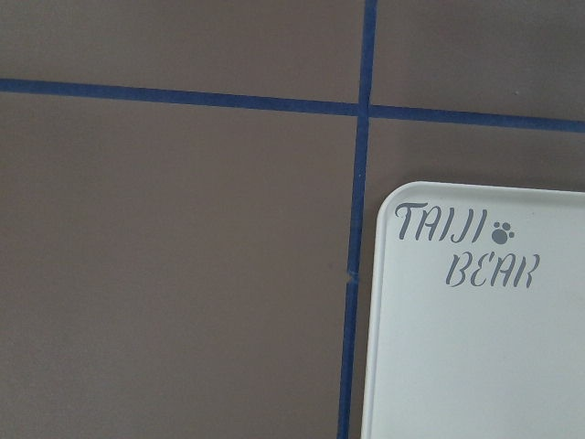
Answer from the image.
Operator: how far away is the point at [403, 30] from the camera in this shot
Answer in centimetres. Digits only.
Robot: 34.1
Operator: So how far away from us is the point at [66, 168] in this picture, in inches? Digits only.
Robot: 12.9
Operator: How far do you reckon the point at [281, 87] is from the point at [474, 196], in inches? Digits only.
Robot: 7.2
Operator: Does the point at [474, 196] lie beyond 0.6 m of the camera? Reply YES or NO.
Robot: NO.
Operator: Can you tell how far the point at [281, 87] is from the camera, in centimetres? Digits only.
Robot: 33.6
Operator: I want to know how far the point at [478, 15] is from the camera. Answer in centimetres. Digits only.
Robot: 34.5
